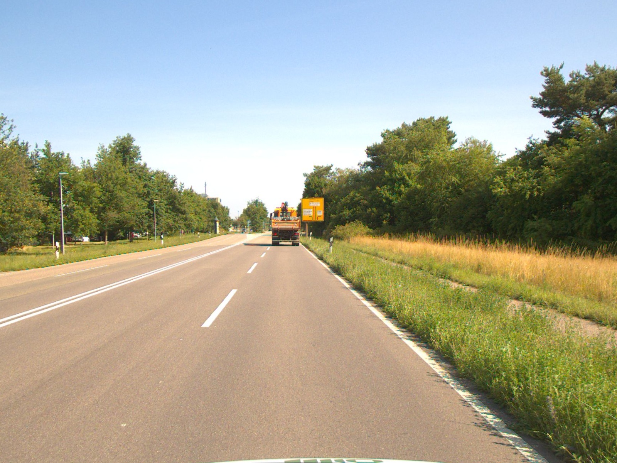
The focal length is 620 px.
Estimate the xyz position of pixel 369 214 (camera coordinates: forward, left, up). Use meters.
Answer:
(74.45, -7.25, 1.97)

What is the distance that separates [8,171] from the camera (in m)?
41.2

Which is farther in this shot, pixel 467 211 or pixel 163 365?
pixel 467 211

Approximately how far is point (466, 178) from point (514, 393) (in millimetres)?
55359

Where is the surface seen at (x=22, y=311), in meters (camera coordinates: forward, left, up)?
(11.14, 5.15, -1.37)

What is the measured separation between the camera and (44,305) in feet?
39.0

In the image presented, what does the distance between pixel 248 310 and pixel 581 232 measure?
36.6 m

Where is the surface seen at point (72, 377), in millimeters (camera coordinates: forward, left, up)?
(6173, 2344, -1387)

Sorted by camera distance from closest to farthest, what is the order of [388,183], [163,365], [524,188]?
[163,365]
[524,188]
[388,183]

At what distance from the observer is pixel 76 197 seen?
55979 millimetres

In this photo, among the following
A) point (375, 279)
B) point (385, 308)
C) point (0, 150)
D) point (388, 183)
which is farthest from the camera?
point (388, 183)

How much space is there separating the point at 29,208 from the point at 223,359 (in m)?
39.3

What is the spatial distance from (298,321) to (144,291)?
570 cm

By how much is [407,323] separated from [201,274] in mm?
11456

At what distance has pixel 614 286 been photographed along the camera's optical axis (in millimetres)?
13500

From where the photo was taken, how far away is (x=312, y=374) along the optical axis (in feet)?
21.7

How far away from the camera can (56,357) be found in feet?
23.9

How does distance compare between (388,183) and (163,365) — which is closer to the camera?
(163,365)

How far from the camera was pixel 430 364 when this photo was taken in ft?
24.0

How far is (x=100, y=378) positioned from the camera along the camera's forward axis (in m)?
6.27

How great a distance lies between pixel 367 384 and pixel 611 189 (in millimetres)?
39590

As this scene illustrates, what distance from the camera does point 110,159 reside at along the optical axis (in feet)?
236

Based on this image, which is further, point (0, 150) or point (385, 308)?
point (0, 150)
